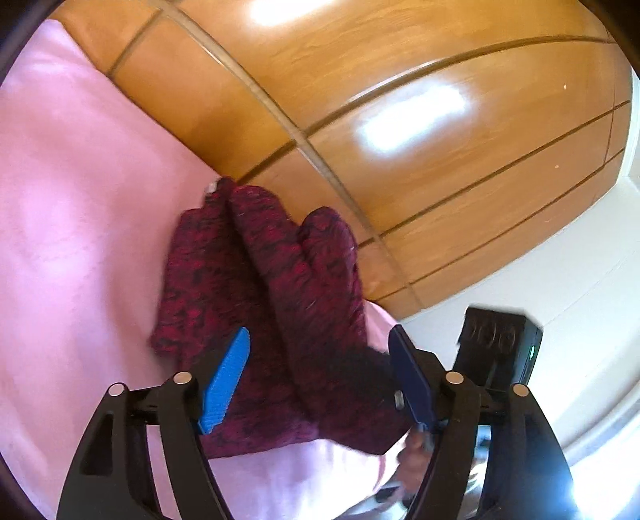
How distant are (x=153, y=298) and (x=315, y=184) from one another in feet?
1.499

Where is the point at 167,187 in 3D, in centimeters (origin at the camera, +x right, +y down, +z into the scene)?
(-20.8, -10.8, 27.5)

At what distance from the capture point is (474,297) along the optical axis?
3.678 feet

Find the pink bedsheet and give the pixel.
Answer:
(80, 200)

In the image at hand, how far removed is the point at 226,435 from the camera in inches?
6.79

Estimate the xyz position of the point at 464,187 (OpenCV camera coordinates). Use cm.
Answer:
(43.6, -24.0, 63.2)

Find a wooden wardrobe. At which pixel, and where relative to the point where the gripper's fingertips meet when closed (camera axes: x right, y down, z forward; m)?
(400, 120), offset (0.178, -0.361, 0.330)

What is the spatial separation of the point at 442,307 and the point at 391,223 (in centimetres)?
75.2

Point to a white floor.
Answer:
(560, 260)

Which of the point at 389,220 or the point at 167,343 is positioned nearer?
the point at 167,343

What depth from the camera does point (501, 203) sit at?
69.4cm

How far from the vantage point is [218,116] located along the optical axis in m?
0.381

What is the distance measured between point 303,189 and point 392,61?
36.6cm

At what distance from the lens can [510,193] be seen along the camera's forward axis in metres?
0.657

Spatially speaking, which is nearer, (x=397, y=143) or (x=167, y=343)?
(x=167, y=343)

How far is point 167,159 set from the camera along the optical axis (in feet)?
0.952

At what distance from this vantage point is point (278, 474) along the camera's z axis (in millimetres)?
214

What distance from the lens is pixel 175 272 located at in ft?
0.753

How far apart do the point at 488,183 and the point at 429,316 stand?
2.695 feet

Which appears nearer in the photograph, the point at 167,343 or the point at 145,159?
the point at 167,343
